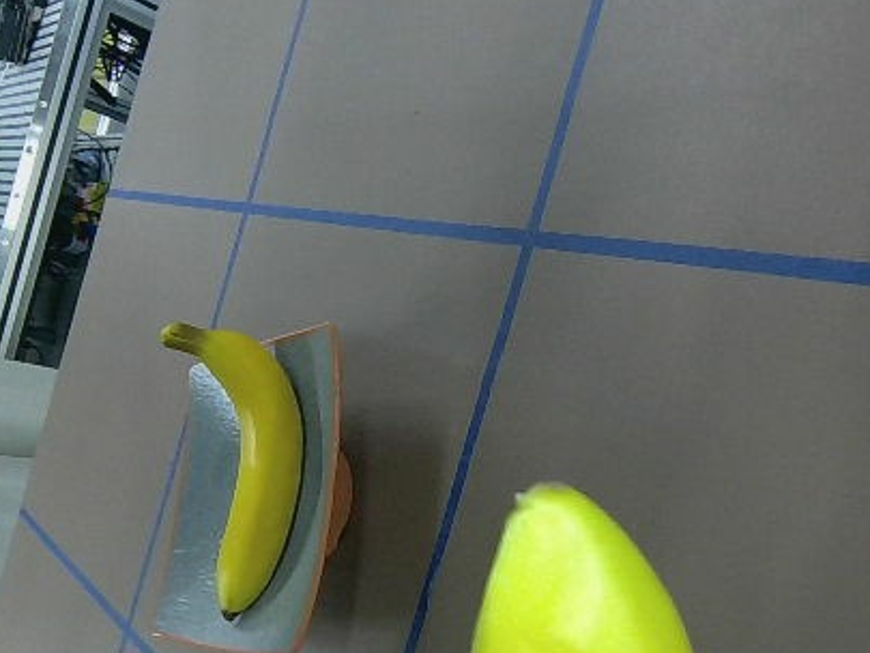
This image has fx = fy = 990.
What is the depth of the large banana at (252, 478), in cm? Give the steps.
Physical span ≈ 16.4 cm
Edges: (221, 329), (273, 572)
Apparent span = √((273 − 221)² + (572 − 329)²) = 249 px
Depth = focal length × physical span / apparent span = 990 × 16.4 / 249 = 65.2 cm
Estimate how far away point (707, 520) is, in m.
0.465
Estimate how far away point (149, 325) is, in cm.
105.7
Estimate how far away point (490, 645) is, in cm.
14.3
